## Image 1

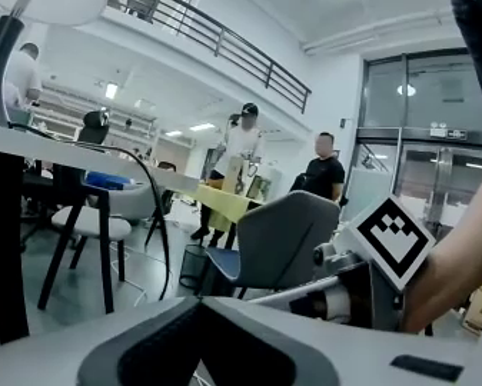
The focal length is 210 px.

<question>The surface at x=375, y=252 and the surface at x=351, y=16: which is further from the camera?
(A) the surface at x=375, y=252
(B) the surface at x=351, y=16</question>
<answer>(B)</answer>
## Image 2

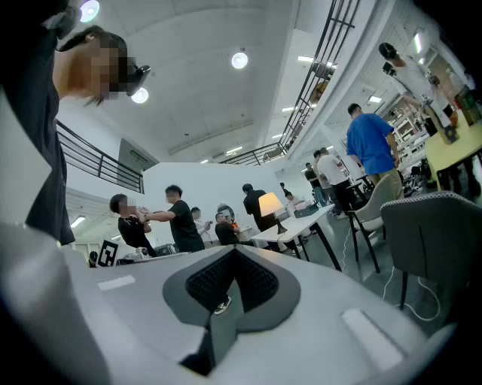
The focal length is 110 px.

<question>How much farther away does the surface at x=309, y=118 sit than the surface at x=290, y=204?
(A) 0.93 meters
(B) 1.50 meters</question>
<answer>(B)</answer>
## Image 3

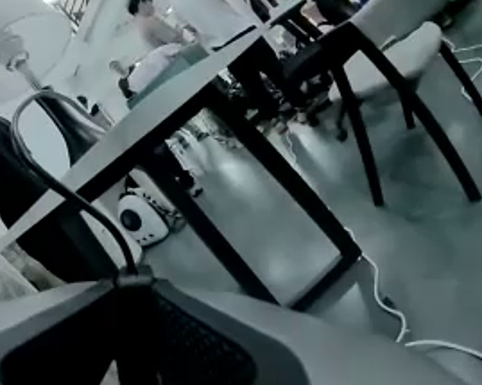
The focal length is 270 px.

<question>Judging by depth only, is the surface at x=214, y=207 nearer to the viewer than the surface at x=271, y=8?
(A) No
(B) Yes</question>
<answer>(B)</answer>
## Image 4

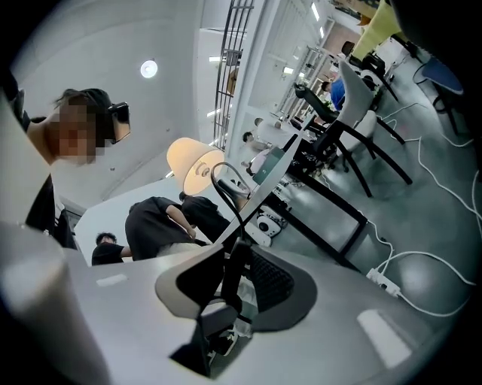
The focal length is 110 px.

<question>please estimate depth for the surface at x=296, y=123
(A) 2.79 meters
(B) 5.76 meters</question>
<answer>(A)</answer>
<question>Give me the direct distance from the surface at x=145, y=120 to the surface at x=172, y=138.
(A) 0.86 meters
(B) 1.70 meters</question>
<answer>(B)</answer>
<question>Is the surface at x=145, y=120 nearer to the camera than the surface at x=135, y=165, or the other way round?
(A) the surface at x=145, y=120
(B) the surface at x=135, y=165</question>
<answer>(A)</answer>
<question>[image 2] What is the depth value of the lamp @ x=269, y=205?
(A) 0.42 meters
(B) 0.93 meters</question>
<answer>(B)</answer>
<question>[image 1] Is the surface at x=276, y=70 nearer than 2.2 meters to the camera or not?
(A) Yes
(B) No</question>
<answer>(B)</answer>
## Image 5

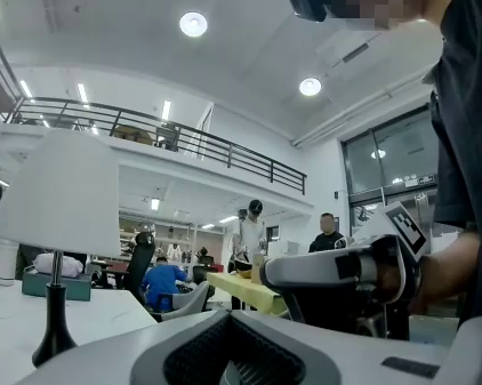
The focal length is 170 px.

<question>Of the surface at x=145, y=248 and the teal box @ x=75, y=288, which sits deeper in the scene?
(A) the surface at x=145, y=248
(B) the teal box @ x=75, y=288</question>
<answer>(A)</answer>
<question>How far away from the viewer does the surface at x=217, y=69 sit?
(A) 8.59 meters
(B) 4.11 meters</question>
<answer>(B)</answer>
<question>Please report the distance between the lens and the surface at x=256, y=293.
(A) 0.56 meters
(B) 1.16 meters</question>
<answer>(B)</answer>
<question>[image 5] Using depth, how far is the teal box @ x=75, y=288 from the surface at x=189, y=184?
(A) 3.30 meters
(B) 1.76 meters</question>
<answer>(A)</answer>
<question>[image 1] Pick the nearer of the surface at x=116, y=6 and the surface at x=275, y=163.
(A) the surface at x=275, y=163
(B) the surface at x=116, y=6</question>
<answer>(B)</answer>
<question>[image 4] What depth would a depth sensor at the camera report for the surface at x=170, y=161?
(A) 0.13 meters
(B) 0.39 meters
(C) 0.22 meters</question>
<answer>(B)</answer>
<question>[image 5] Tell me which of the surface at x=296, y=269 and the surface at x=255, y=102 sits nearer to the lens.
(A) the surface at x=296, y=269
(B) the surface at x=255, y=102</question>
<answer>(A)</answer>
